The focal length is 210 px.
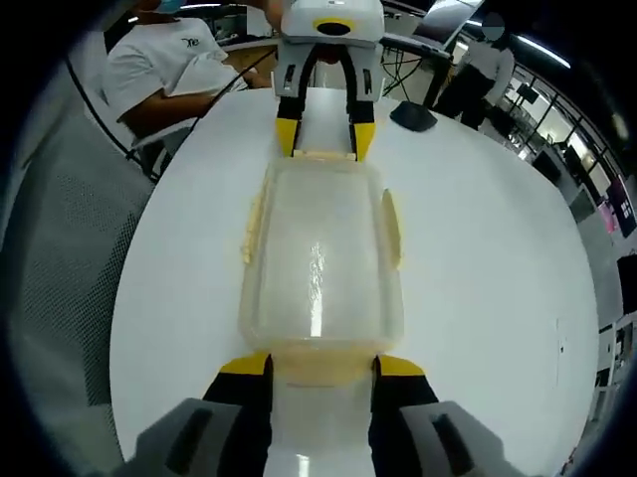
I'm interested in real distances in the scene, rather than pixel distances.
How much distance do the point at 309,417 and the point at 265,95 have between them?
440 mm

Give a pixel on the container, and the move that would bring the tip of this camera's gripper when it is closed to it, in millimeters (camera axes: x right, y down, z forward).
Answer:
[318,253], offset (-12, -54, 22)

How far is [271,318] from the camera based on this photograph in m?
0.13

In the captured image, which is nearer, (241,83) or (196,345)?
(196,345)

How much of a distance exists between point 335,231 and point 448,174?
19.7 cm

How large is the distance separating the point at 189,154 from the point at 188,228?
0.398ft

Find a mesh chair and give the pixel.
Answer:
[61,248]

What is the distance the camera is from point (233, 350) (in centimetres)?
12.8

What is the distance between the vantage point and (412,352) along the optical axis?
0.448 feet

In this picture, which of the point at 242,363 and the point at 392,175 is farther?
the point at 392,175

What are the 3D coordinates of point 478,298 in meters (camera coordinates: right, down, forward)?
(0.155, 0.045, 0.158)

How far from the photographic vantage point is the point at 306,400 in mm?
118

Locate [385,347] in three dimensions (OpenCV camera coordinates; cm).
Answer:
(4.6, 6.7, 13.2)

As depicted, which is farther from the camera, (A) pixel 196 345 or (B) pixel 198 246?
(B) pixel 198 246

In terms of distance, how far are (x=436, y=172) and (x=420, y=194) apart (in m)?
0.06

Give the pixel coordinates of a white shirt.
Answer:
[159, 70]

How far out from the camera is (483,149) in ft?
0.97

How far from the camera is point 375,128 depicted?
255 millimetres

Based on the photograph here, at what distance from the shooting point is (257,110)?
25.9 centimetres

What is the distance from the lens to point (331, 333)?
0.408 ft
